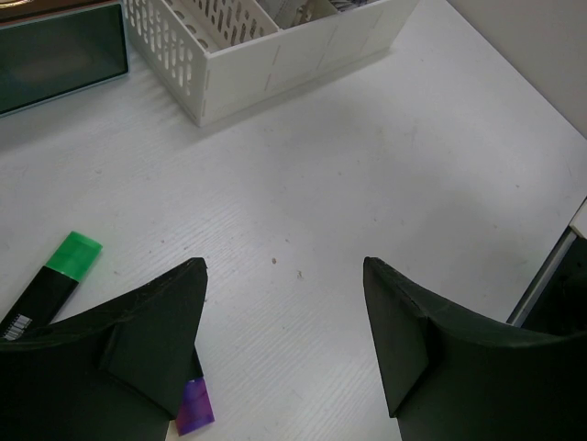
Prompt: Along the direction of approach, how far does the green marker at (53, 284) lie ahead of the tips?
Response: Around 4.7 cm.

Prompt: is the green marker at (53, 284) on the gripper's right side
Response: No.

